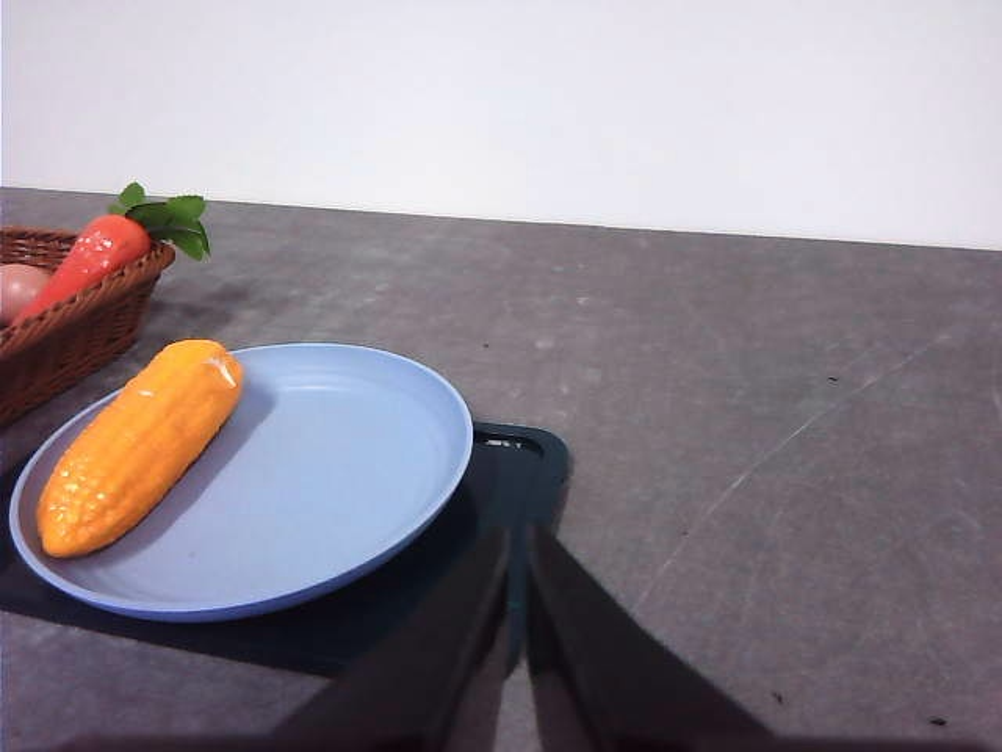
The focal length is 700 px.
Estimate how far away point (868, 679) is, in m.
0.26
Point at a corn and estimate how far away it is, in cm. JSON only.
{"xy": [141, 444], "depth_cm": 30.8}
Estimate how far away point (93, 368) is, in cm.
44.8
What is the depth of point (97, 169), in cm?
80.4
